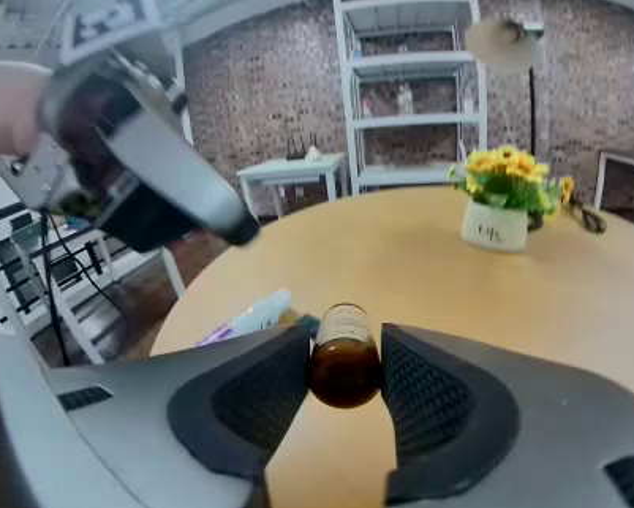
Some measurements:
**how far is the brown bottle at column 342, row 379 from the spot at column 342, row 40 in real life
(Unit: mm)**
approximately 1875mm

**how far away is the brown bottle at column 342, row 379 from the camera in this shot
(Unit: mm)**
approximately 101mm

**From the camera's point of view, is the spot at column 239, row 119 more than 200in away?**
no

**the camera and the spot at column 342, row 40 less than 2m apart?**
yes

